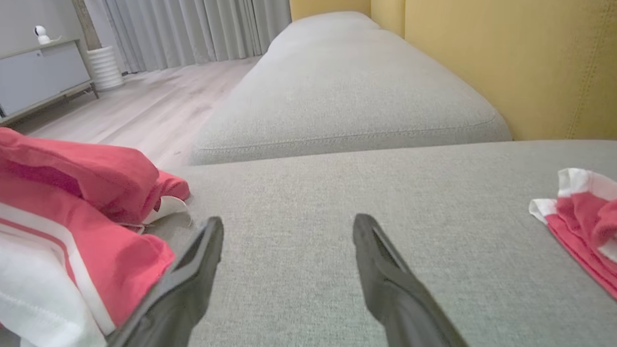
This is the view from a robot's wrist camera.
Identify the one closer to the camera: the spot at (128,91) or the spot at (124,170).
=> spot at (124,170)
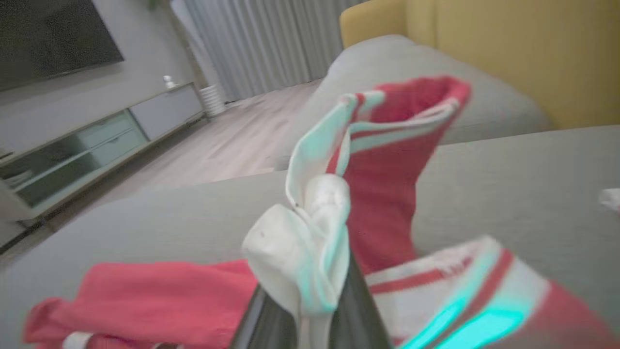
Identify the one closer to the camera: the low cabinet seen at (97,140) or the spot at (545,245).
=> spot at (545,245)
